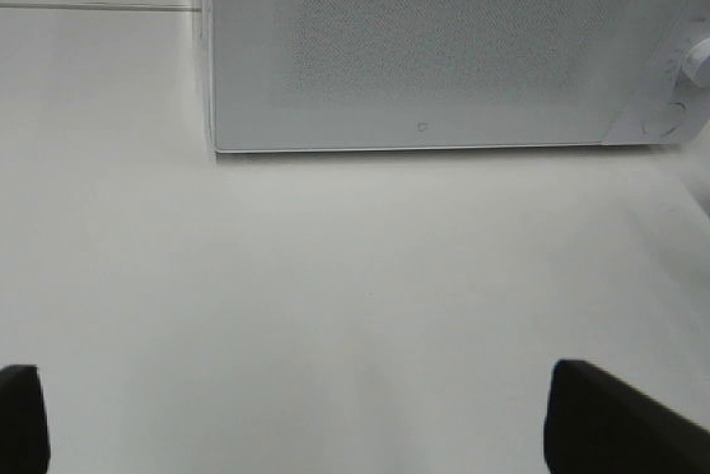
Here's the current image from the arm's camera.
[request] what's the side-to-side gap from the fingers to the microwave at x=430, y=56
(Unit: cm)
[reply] The side-to-side move that centers the gripper on the microwave at x=430, y=56 is 10.1 centimeters right.
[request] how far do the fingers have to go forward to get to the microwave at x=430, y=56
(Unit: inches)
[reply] Only counting the approach direction, the microwave at x=430, y=56 is forward of the fingertip plane by 15.0 inches.
